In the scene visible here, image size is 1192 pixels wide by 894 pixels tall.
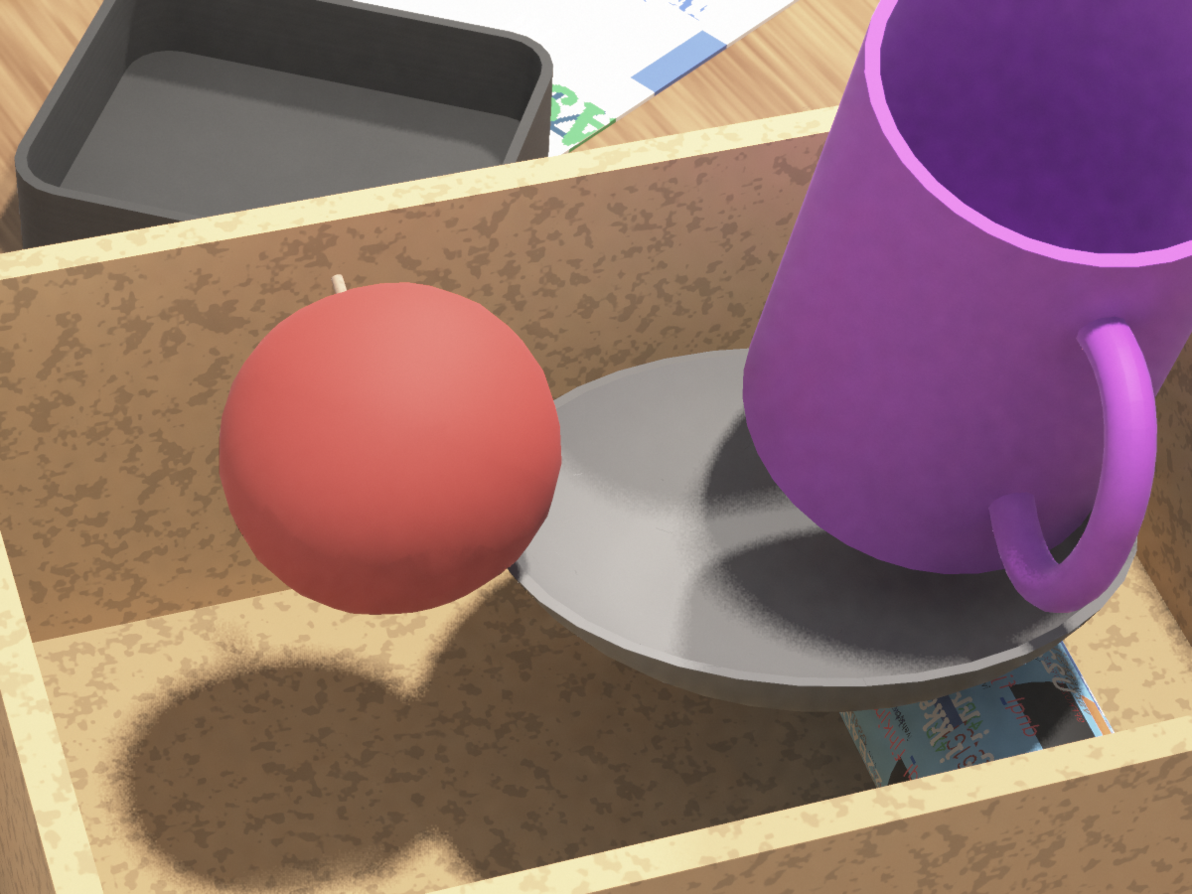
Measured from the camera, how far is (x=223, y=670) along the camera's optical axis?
31.70 inches

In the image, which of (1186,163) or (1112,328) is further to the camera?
(1186,163)

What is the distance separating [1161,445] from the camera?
2.691 feet

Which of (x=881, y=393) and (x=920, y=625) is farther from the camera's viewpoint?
(x=920, y=625)

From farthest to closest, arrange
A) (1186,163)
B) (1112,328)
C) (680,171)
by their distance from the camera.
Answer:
1. (680,171)
2. (1186,163)
3. (1112,328)

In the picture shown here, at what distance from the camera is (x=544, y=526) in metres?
0.75

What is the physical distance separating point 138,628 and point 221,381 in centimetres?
7.8

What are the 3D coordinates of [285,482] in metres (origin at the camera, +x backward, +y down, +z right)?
(-0.669, 0.007, -0.061)

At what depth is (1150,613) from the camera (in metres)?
0.83

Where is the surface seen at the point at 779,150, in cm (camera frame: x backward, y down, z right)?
(-77.4, -6.8, 4.2)

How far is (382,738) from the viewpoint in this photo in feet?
2.60

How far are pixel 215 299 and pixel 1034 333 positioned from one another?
0.20 meters

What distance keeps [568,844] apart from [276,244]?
6.01 inches

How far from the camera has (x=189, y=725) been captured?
0.79 m

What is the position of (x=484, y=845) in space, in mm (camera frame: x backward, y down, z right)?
(-772, 91, -26)

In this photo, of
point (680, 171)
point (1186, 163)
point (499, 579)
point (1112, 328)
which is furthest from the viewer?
point (499, 579)

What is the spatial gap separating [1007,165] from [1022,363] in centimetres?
8.9

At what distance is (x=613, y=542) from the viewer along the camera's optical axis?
76.1 centimetres

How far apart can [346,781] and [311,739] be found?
15mm

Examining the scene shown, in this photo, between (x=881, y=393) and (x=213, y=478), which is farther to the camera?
(x=213, y=478)

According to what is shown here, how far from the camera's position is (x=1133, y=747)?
0.65 m

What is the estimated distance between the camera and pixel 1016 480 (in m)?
0.70

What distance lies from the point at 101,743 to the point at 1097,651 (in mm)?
241
